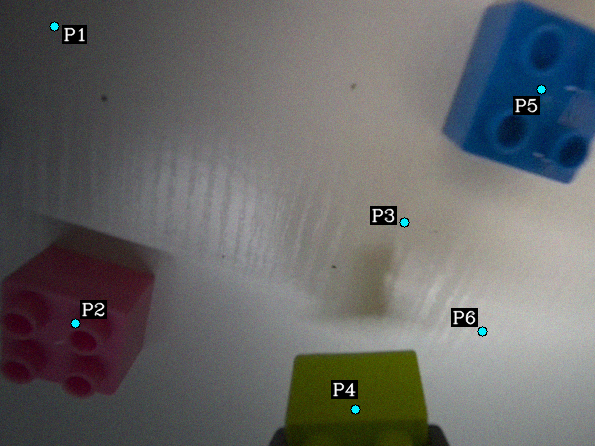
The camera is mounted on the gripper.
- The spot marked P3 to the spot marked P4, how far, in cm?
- Approximately 5.7 cm
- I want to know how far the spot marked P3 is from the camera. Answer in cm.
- Approximately 11.7 cm
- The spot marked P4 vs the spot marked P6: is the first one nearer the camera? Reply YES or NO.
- YES
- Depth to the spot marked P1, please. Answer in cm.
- Approximately 10.3 cm
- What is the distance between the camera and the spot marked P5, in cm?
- Approximately 8.4 cm
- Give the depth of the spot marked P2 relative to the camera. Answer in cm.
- Approximately 11.4 cm
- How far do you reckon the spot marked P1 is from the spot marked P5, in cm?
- Approximately 11.9 cm
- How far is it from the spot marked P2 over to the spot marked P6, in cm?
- Approximately 13.2 cm
